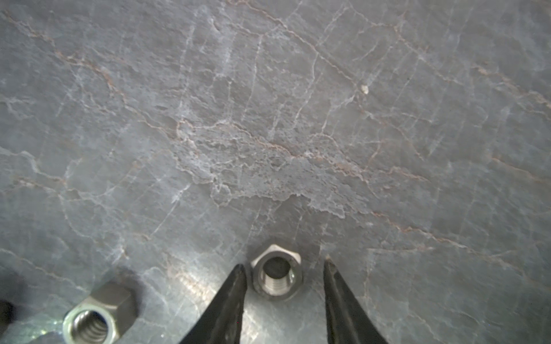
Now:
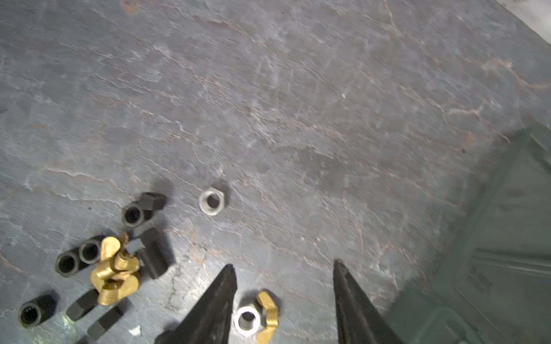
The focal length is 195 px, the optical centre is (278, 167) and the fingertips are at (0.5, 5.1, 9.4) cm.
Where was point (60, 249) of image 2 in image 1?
out of view
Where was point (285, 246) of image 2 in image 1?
out of view
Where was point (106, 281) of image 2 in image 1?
out of view
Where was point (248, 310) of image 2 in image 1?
out of view
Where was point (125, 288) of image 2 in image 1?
out of view
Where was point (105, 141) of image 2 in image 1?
out of view
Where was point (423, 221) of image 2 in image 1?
[514, 329]
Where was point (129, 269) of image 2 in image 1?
out of view
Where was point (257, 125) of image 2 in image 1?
[190, 155]
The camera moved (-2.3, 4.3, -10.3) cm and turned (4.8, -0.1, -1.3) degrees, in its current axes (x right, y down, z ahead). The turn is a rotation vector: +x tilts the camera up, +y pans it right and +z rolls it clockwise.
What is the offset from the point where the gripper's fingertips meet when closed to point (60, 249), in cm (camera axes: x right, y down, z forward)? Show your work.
Match in image 1: out of view, so can't triangulate
Depth by eye ≈ 18.9 cm
Right of the camera ≈ -21.3 cm
Down from the camera ≈ 7.5 cm
Offset = (right, down, depth) − fingertips = (-21.3, 7.5, 18.9) − (0.5, 5.1, 9.4) = (-21.8, 2.4, 9.5) cm
Between the fingers? no
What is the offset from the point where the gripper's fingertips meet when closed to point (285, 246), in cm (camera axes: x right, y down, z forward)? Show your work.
Match in image 1: out of view, so can't triangulate
Depth by eye ≈ 19.5 cm
Right of the camera ≈ 0.7 cm
Down from the camera ≈ 7.4 cm
Offset = (right, down, depth) − fingertips = (0.7, 7.4, 19.5) − (0.5, 5.1, 9.4) = (0.2, 2.3, 10.1) cm
Between the fingers? no
